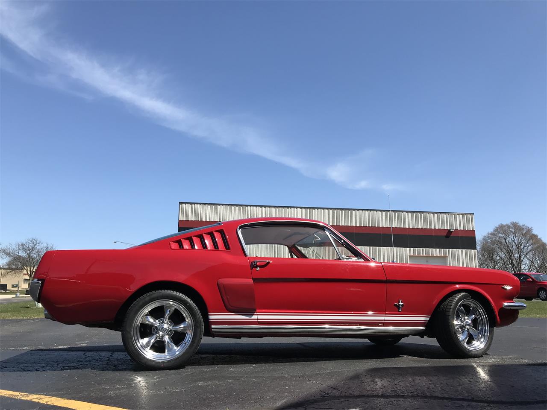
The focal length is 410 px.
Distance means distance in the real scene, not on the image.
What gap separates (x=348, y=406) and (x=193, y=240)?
7.30 feet

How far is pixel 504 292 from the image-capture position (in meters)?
4.72

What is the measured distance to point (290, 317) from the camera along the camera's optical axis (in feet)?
12.9

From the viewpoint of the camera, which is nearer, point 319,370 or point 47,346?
point 319,370

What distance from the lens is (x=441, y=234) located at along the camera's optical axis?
114ft

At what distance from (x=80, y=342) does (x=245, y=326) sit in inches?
115

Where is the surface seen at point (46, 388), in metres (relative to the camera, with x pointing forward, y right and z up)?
(2.95, -1.63, -1.32)

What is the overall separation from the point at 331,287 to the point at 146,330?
1.79 m

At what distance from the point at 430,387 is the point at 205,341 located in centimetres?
343

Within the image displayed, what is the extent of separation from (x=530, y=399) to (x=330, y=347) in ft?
8.73

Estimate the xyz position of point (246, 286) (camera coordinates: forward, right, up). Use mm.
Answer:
(3875, -256, -771)

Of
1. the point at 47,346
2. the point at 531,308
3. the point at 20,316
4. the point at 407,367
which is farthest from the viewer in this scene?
the point at 531,308

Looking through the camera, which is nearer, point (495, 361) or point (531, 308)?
point (495, 361)

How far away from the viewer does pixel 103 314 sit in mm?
3607

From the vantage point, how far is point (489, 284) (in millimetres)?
4672

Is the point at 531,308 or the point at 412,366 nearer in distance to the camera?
the point at 412,366

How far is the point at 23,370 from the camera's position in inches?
141

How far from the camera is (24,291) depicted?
72312mm

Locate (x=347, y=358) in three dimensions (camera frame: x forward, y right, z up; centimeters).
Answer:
(422, 76, -158)

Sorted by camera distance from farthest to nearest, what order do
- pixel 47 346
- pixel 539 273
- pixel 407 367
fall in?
pixel 539 273 → pixel 47 346 → pixel 407 367

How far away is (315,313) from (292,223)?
1033 mm

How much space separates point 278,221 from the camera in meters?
4.48

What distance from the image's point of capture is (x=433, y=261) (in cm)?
3384
